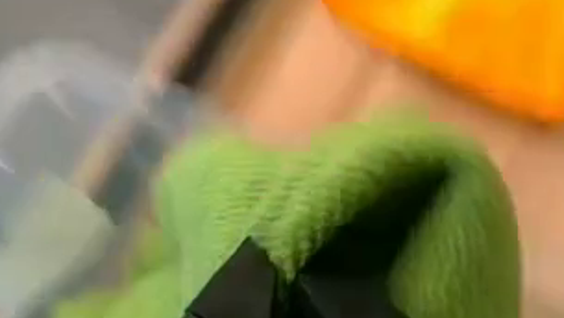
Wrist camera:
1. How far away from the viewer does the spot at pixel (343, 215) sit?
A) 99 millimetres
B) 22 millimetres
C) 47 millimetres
A
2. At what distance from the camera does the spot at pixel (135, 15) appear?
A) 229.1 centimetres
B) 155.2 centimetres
B
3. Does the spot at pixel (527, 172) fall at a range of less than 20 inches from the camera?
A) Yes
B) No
A
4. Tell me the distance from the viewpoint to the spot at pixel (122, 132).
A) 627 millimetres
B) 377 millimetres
B
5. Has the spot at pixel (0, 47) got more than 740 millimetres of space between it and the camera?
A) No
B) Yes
B
